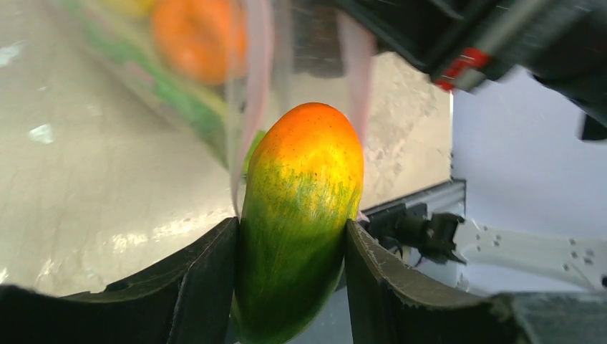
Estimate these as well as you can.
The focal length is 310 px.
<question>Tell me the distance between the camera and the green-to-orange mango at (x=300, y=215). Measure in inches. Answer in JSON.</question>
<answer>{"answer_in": 4.8}</answer>
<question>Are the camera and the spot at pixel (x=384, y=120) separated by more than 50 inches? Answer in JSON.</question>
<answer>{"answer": false}</answer>
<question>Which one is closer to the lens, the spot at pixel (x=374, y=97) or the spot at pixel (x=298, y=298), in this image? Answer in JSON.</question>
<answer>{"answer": "spot at pixel (x=298, y=298)"}</answer>
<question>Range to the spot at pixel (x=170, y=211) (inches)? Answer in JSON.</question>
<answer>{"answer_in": 14.4}</answer>
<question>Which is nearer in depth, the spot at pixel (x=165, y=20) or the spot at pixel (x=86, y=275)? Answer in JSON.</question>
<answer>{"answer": "spot at pixel (x=165, y=20)"}</answer>
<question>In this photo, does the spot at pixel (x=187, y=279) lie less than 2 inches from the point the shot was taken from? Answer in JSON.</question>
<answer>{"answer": false}</answer>
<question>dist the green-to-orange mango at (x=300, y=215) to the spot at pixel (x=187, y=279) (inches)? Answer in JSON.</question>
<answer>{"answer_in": 2.1}</answer>
